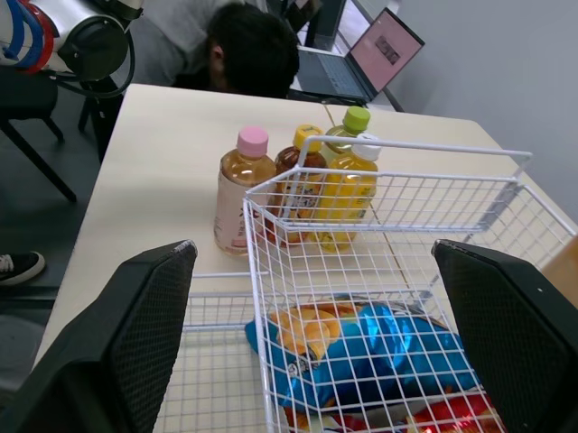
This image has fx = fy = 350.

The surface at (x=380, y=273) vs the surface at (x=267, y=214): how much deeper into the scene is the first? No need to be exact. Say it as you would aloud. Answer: twenty centimetres
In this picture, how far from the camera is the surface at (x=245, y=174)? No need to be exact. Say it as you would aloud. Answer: thirty-six centimetres
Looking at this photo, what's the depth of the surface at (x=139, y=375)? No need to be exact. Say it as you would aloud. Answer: seven centimetres
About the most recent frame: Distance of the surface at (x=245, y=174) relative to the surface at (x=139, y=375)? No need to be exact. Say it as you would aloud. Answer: thirty centimetres
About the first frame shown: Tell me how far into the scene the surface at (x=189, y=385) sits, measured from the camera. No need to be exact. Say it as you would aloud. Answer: thirty-three centimetres
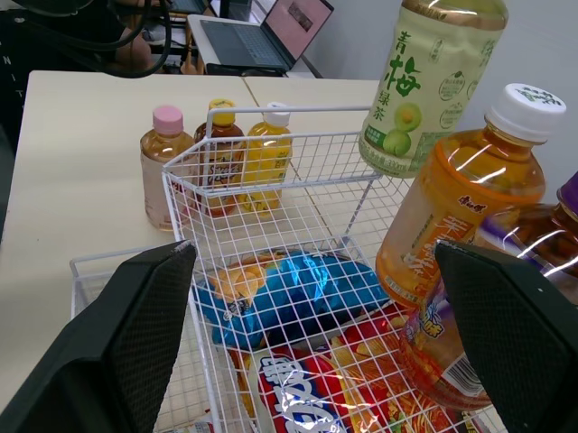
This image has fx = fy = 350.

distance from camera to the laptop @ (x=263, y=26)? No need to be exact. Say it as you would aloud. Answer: one hundred thirty-eight centimetres
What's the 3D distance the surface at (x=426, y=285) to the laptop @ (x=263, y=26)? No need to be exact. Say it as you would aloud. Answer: one hundred forty-one centimetres
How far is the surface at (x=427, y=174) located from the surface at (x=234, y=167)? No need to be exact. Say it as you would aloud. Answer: twenty-eight centimetres
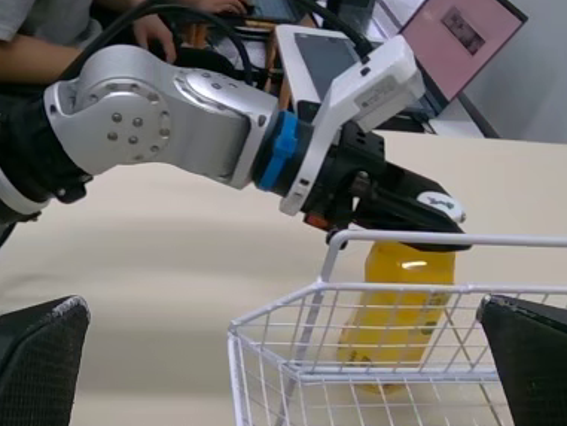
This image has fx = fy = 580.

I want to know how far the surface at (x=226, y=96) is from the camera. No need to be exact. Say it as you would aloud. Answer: thirty-five centimetres
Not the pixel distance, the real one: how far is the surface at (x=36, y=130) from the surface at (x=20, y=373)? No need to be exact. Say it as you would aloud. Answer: thirty centimetres
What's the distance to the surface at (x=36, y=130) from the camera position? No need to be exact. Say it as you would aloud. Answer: thirty-four centimetres
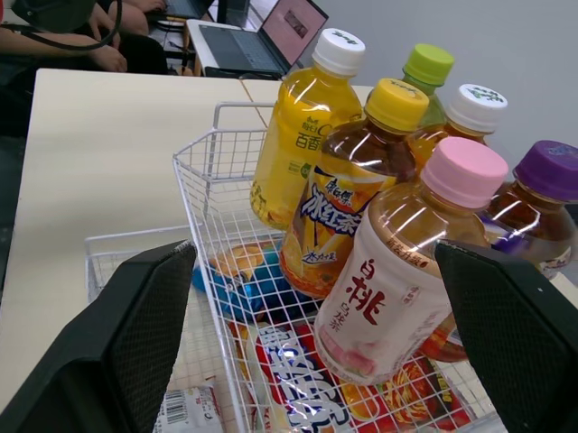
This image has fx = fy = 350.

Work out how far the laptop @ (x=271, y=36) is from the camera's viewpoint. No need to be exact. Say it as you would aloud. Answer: one hundred thirty-seven centimetres
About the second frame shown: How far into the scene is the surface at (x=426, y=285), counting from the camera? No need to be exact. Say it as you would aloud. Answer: twenty-six centimetres
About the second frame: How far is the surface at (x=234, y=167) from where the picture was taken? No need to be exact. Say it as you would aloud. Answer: forty-four centimetres
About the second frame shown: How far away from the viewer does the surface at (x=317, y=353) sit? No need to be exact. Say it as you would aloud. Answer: twenty-nine centimetres
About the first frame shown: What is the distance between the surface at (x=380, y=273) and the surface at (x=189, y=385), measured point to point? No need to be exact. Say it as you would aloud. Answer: twenty-six centimetres
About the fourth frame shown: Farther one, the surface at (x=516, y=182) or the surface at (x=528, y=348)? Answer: the surface at (x=516, y=182)
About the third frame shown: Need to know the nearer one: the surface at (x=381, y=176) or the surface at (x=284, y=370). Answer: the surface at (x=284, y=370)
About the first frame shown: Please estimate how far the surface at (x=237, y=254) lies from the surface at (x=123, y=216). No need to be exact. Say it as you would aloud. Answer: fifteen centimetres
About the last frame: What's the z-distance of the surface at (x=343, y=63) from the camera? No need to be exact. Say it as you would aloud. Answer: twenty-three centimetres
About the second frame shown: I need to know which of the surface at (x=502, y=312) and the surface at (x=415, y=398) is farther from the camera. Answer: the surface at (x=415, y=398)
